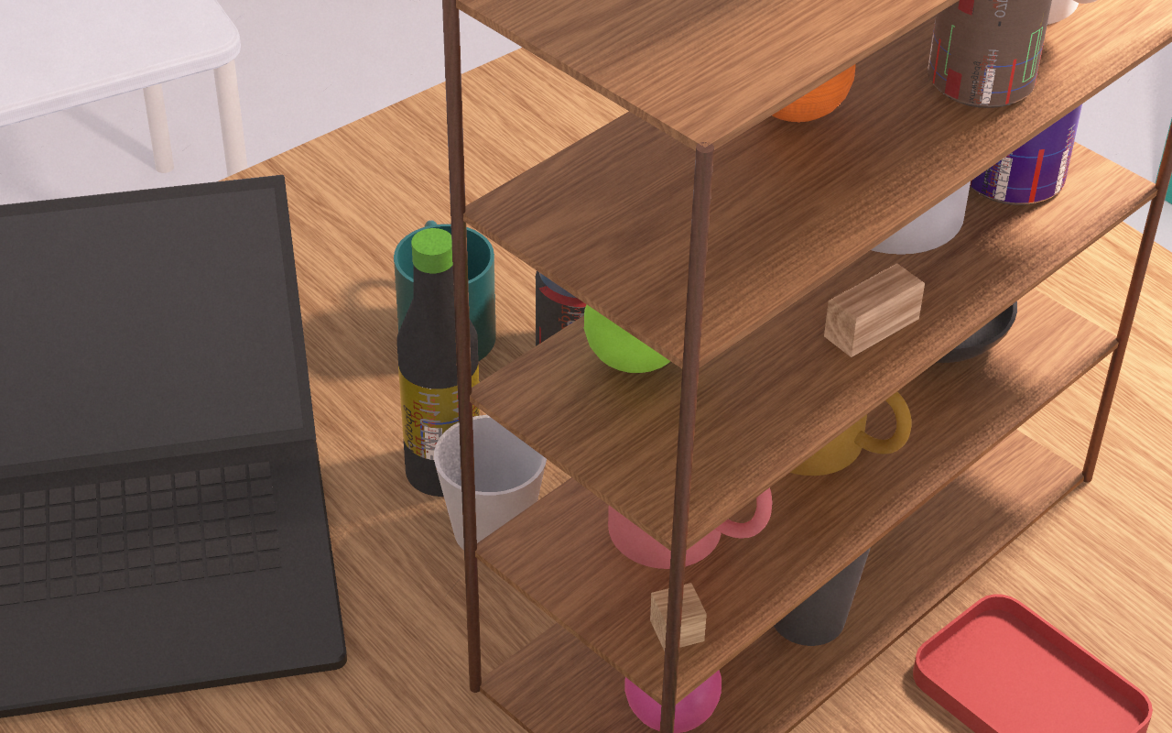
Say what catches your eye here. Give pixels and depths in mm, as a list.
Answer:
- bottle (430, 359): 1499 mm
- block (689, 618): 1282 mm

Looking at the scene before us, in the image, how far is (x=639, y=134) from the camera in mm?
1220

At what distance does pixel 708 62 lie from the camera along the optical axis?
1.027m

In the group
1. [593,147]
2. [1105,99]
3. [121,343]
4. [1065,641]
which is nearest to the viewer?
[593,147]

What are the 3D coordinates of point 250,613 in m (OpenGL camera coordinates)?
(-0.244, -0.179, -1.490)

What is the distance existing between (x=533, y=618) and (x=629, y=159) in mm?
436

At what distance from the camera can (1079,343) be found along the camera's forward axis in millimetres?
1515

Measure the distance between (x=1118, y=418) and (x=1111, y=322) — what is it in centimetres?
11.8

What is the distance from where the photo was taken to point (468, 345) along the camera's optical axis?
1232 mm

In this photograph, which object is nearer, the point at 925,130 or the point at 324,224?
the point at 925,130

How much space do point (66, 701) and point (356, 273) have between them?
503 millimetres

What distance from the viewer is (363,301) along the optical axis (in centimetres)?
176.2

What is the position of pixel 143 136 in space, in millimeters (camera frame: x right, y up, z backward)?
(-692, 360, -3211)

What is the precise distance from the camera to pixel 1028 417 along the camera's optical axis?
1.461m

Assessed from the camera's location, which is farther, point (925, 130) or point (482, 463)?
point (482, 463)

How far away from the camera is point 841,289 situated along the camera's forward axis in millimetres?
1338

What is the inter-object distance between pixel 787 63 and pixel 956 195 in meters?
0.354

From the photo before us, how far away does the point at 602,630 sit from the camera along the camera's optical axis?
4.290 feet
